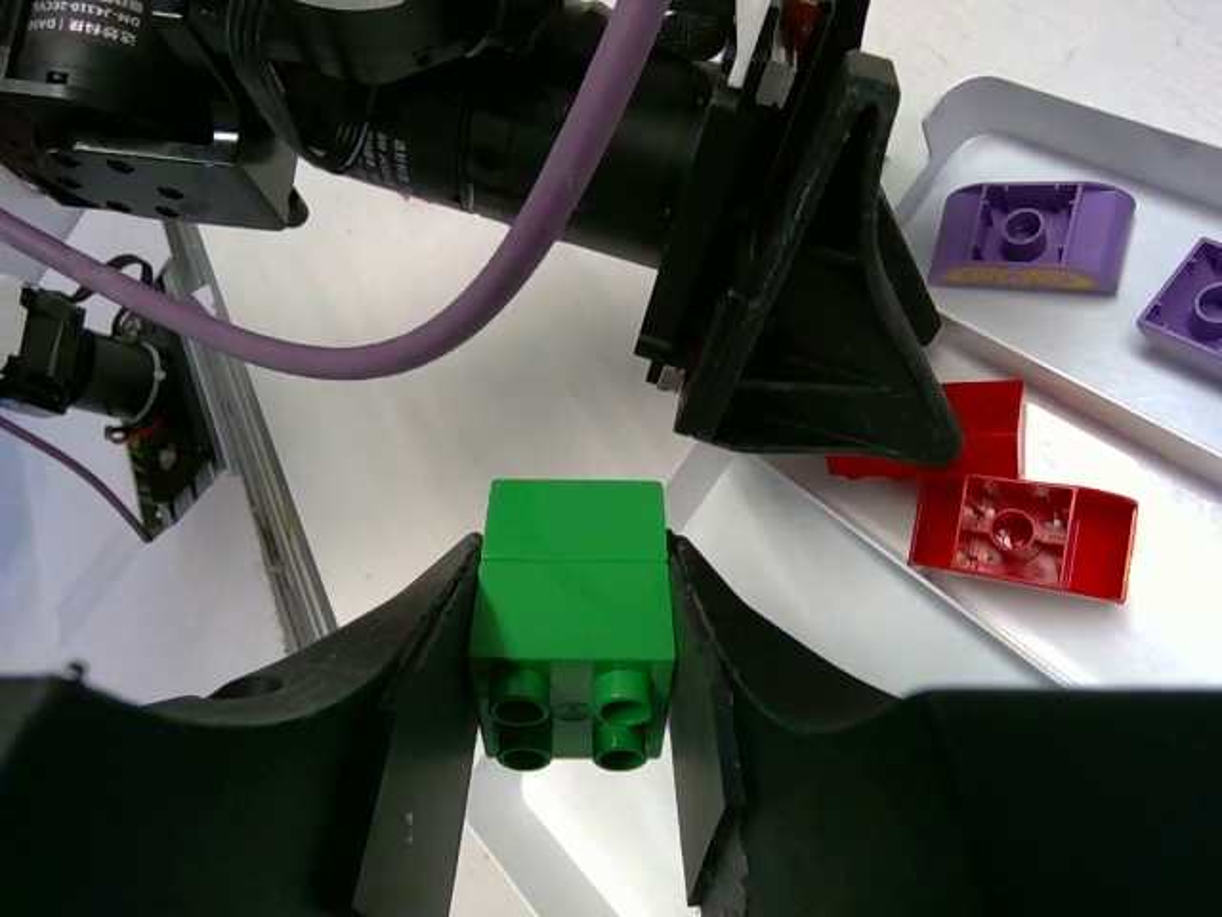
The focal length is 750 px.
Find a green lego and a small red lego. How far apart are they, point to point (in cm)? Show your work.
Green lego: pixel (575, 625), depth ≈ 12.0 cm
Small red lego: pixel (1051, 535), depth ≈ 22.5 cm
Difference in the image plane ≈ 13.9 cm
Depth difference = 22.5 - 12.0 = 10.5 cm
Total distance = sqrt(difference in the image plane^2 + depth difference^2) = sqrt(13.9^2 + 10.5^2) = 17.4 cm
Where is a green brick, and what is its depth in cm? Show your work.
Position in the image: (541, 520)
Opposite edges: (488, 519), (663, 522)
Size in the image = sqrt((663 - 488)^2 + (522 - 519)^2) = 175 px
Physical size ≈ 3.1 cm
Depth = focal length * physical size / size in the image = 750 * 3.1 / 175 = 13.3 cm
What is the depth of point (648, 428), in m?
0.358
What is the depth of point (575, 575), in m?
0.125
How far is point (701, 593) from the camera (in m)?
0.111
